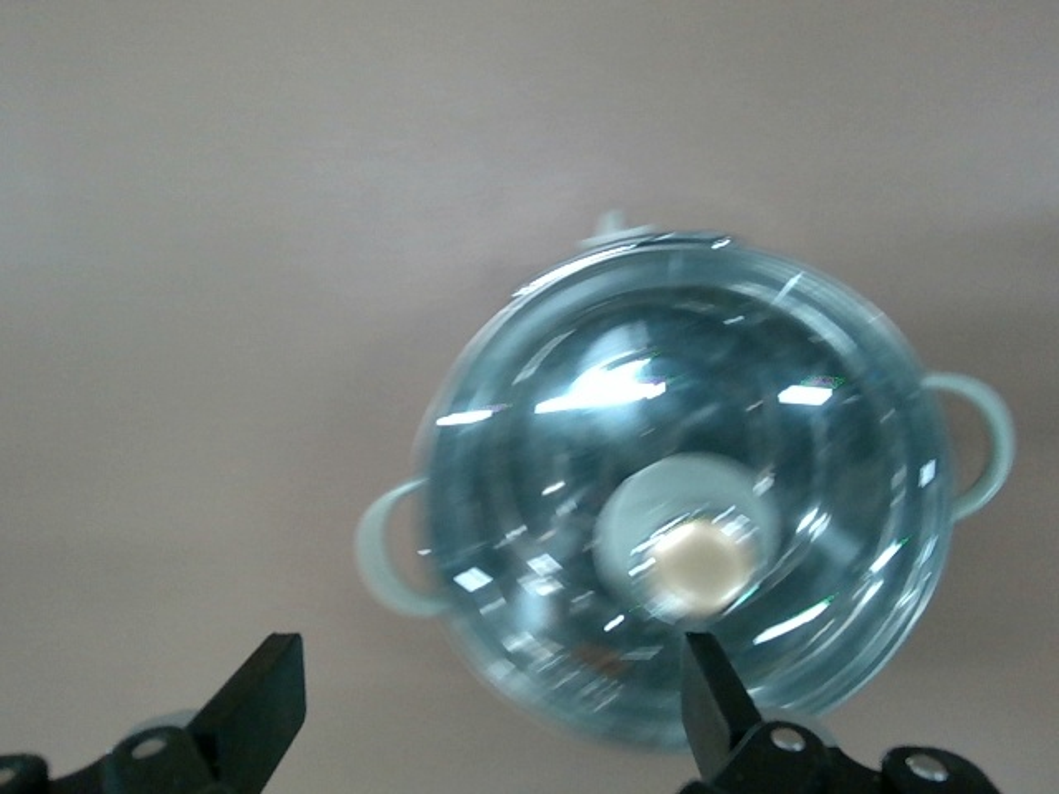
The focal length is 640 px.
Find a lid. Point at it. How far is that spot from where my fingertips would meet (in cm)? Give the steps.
Where the fingertips would meet: at (494, 646), depth ≈ 16.4 cm
Lid: at (689, 500), depth ≈ 26.8 cm
Forward = object depth − fingertip depth = 26.8 − 16.4 = 10.4 cm
Right of the fingertips ≈ 7.5 cm
Down from the fingertips ≈ -2.2 cm
Straight-line distance = √(forward² + right² + down²) = √(10.4² + 7.5² + (-2.2)²) = 13.0 cm
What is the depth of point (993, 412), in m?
0.354
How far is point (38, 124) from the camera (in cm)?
41.8
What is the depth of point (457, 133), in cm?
40.1
